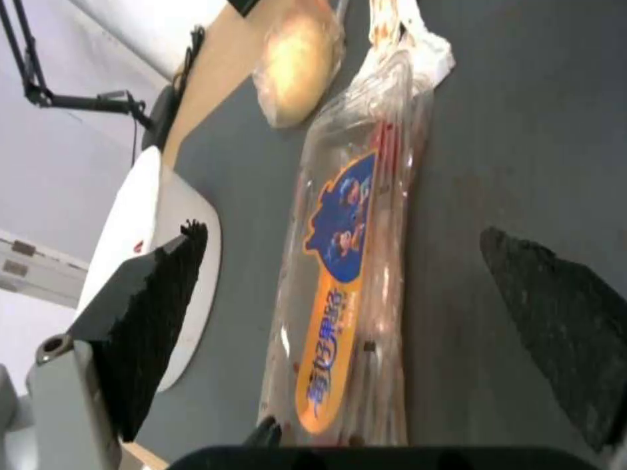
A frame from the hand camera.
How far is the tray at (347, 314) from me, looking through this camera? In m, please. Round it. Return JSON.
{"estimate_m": 0.18}
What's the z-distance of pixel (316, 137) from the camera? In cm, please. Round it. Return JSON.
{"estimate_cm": 25}
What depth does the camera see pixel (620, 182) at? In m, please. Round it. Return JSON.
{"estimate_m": 0.14}
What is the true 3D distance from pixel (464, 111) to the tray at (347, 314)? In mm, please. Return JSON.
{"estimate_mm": 121}
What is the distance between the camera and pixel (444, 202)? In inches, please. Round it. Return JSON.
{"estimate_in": 8}
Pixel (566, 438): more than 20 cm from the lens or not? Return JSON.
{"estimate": false}
